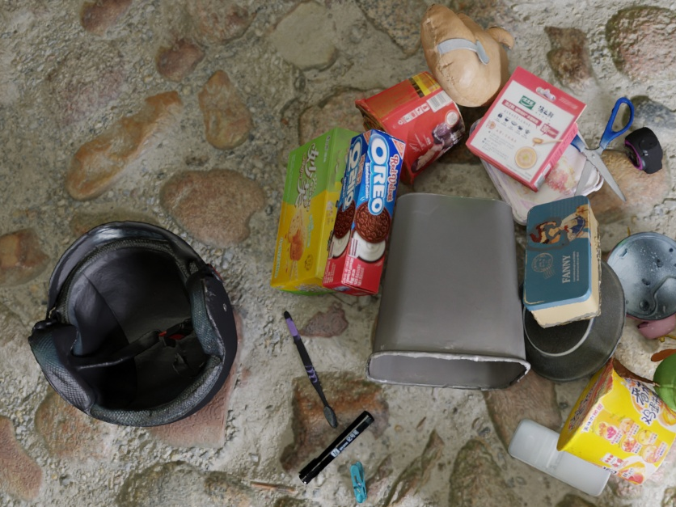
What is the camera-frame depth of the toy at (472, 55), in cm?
103.1
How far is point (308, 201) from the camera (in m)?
0.997
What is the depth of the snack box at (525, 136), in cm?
99.7
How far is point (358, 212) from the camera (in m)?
0.917
